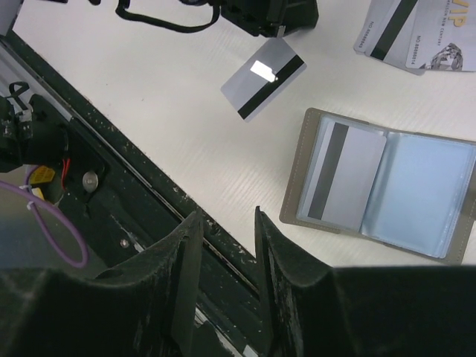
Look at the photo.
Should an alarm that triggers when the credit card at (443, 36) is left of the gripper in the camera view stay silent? yes
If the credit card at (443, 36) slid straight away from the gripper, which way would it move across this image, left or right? right
